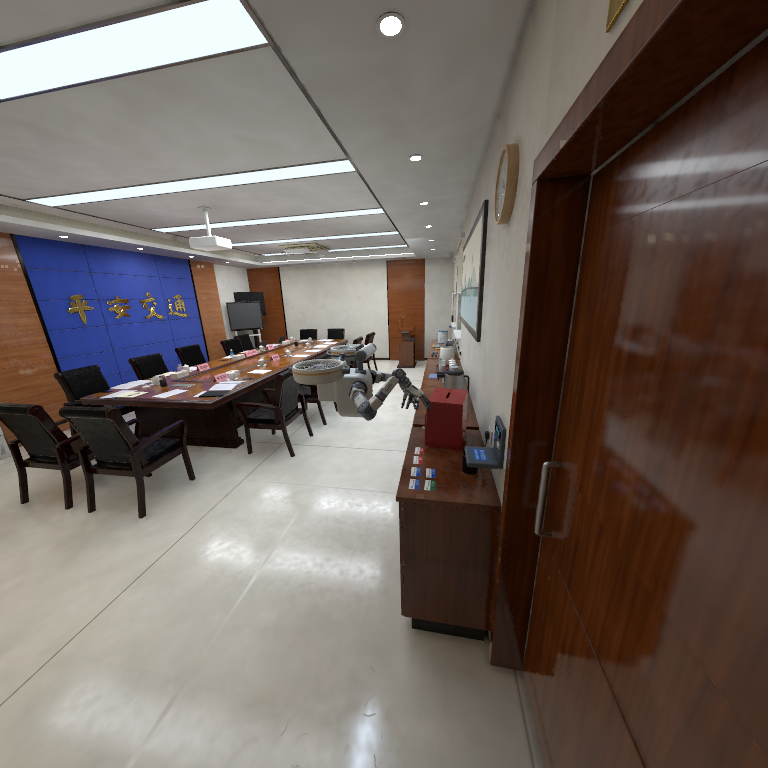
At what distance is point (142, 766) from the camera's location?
1200 millimetres

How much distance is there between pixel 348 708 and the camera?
135.0 cm

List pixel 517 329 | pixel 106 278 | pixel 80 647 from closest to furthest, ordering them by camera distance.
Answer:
pixel 517 329, pixel 80 647, pixel 106 278

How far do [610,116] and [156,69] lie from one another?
2273 millimetres

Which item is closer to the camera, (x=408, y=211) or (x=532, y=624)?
(x=532, y=624)

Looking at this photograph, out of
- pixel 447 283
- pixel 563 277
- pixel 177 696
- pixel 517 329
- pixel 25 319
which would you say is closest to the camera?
pixel 563 277

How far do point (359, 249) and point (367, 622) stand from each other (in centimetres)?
767.8

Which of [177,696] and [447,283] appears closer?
[177,696]

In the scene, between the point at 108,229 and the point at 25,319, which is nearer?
the point at 25,319

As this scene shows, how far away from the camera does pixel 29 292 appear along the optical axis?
13.465 ft

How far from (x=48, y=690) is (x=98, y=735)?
0.429 m

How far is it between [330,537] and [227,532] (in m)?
0.858

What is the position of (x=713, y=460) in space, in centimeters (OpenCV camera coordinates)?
(51.7, 12.0, 46.5)

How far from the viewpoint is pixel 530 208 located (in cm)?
96.0

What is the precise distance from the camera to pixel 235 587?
6.373 feet

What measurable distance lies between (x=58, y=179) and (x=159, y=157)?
1329 millimetres

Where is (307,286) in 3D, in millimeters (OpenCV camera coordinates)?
(-2248, -2865, 8710)

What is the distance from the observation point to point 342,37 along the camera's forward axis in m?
1.157

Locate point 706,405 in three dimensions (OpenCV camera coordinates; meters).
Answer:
(0.522, 0.035, 0.480)

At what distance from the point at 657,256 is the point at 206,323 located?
8.301 metres

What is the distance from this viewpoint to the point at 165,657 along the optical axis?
1569mm

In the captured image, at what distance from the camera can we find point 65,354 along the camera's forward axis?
4512 millimetres

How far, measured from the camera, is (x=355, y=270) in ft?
27.335
